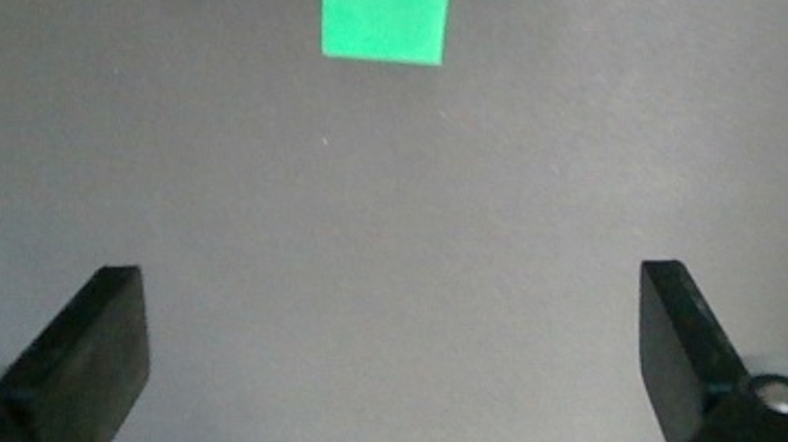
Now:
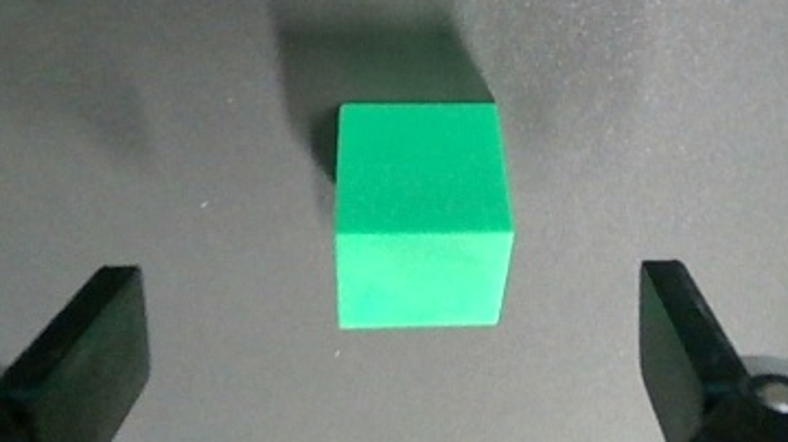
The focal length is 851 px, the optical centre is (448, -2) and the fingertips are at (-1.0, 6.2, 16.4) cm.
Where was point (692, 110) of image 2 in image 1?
out of view
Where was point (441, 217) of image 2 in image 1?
out of view
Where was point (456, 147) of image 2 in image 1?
out of view
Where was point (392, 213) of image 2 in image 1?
out of view
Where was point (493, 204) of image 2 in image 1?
out of view
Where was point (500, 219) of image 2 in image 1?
out of view
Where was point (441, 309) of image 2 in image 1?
[398, 42]
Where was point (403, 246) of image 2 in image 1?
out of view
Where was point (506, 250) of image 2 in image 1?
out of view
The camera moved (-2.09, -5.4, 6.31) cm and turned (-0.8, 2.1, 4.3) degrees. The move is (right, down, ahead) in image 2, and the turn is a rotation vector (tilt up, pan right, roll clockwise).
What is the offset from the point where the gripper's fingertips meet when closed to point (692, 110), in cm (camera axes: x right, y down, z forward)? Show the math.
Same point in image 1: out of view, so can't triangulate
Depth by eye ≈ 19.3 cm
Right of the camera = (x − centre x) × depth / focal length = (692 − 448) × 19.3 / 851 = 5.5 cm
Down from the camera = (y − centre y) × depth / focal length = (110 − (-2)) × 19.3 / 851 = 2.5 cm
From the fingertips = (right, down, depth) − fingertips = (5.5, 2.5, 19.3) − (-1.0, 6.2, 16.4) = (6.5, -3.7, 2.9) cm
If I closed now, would that point be between the fingertips? no
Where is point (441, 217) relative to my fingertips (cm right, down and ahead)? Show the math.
Same point in image 1: out of view, so can't triangulate
Depth by eye ≈ 16.7 cm
Right of the camera = (x − centre x) × depth / focal length = (441 − 448) × 16.7 / 851 = -0.1 cm
Down from the camera = (y − centre y) × depth / focal length = (217 − (-2)) × 16.7 / 851 = 4.3 cm
From the fingertips = (right, down, depth) − fingertips = (-0.1, 4.3, 16.7) − (-1.0, 6.2, 16.4) = (0.9, -1.9, 0.3) cm
If I closed now, would that point be between the fingertips? no
